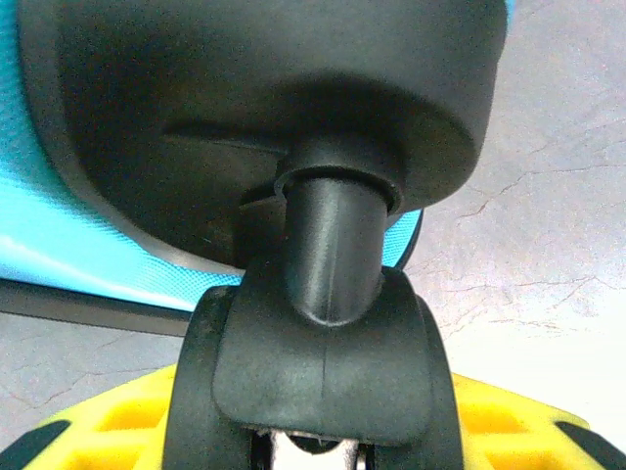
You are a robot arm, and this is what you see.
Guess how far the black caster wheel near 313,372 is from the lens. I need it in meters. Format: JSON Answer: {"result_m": 0.055}
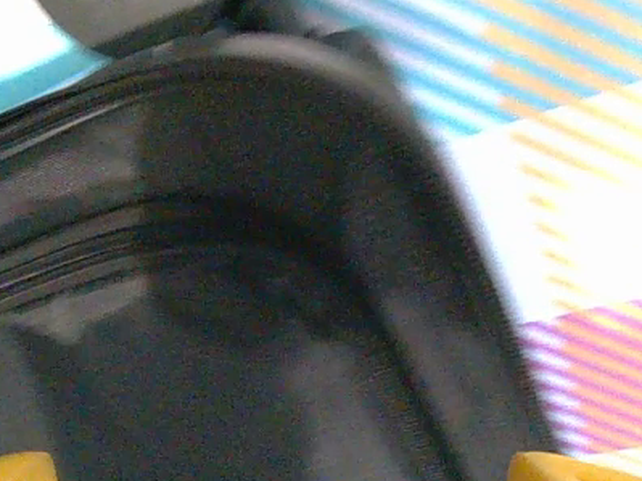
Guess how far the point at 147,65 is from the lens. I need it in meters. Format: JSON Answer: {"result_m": 0.119}
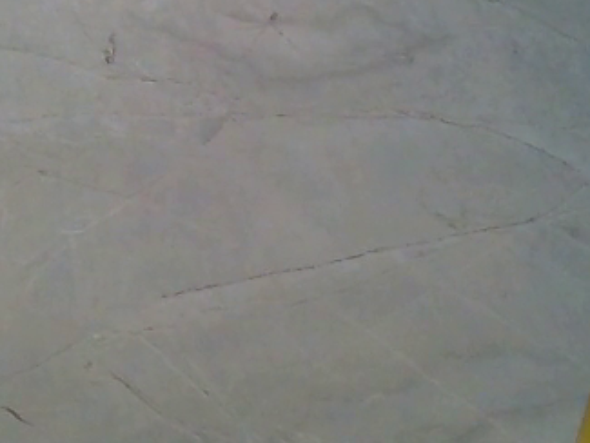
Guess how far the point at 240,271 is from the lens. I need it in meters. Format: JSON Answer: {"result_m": 0.170}
